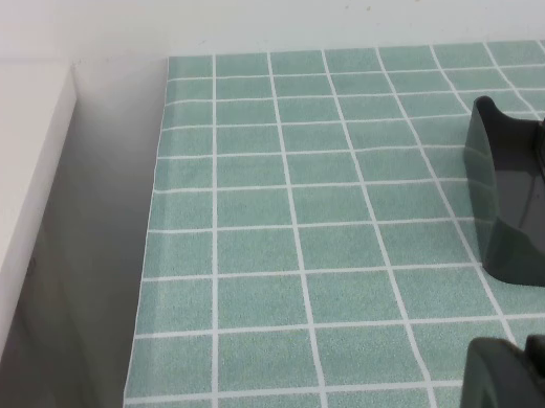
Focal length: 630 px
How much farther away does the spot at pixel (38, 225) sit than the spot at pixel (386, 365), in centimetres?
I'd say 12.5 cm.
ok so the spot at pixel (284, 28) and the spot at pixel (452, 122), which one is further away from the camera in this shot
The farther one is the spot at pixel (284, 28).
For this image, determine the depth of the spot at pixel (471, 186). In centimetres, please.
Depth: 42.2 cm.
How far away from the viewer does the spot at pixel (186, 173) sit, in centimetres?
It's 44.2 cm away.
